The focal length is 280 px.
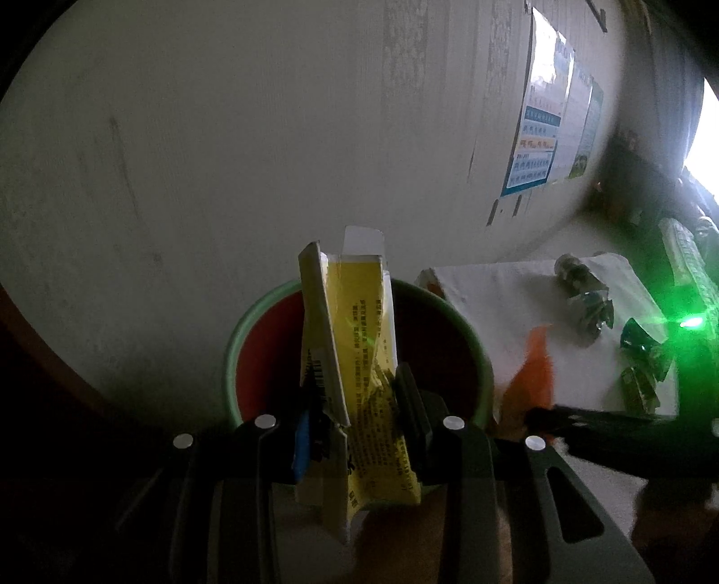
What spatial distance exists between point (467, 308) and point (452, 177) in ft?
1.098

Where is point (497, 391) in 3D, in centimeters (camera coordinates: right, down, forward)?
(13.8, 8.8, 24.4)

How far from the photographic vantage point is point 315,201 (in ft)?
1.221

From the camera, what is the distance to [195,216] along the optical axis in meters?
0.278

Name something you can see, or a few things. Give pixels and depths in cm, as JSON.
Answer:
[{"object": "upright yellow box", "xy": [360, 342], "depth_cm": 10.1}]

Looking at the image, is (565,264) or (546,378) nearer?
(546,378)

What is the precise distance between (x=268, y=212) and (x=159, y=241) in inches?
5.94

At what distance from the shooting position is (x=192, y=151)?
0.226 meters

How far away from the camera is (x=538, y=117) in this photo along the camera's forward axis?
0.533 m

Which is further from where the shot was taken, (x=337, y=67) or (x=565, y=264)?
(x=565, y=264)

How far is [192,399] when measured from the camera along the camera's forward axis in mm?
452

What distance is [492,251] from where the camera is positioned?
865 millimetres

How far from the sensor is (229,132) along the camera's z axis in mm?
239

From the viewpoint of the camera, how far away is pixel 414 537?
15.1cm

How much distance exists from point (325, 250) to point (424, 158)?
0.792 feet

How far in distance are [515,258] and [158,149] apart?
125.7cm

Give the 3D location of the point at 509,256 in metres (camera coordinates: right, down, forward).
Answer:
(0.617, -0.195, 1.007)

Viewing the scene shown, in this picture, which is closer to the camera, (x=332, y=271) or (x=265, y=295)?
(x=332, y=271)
